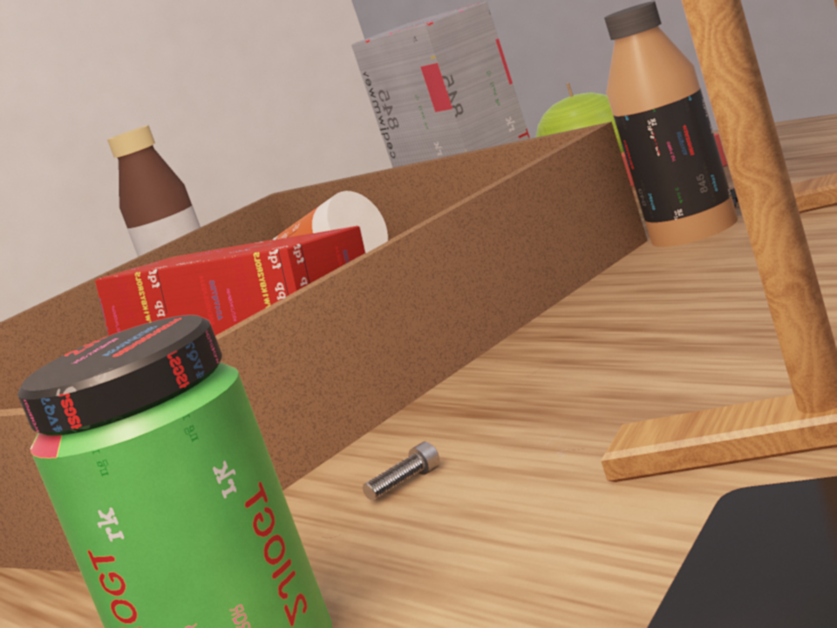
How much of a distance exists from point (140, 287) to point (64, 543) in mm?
166

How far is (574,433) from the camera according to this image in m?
0.609

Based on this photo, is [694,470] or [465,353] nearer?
[694,470]

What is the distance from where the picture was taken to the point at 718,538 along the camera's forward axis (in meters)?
0.452

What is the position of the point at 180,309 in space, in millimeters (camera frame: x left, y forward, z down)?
(121, 754, -2)

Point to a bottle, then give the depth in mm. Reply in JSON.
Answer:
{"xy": [665, 132], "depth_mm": 834}

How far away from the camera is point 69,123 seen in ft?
4.319

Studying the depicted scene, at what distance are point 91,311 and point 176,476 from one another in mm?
522

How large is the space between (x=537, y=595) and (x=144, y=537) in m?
0.126

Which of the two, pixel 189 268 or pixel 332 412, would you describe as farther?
pixel 189 268

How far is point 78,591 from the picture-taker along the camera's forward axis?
2.040 feet

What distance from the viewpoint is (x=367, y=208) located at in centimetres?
90.2

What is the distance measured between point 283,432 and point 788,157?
0.467m

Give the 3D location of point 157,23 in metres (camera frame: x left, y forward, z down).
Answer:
(0.240, 1.366, -0.266)

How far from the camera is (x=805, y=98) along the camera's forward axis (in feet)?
11.991

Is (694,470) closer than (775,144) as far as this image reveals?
No

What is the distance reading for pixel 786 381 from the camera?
58.6cm

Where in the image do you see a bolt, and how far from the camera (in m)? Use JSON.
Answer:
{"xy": [404, 470], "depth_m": 0.611}

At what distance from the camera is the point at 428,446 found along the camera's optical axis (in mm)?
618
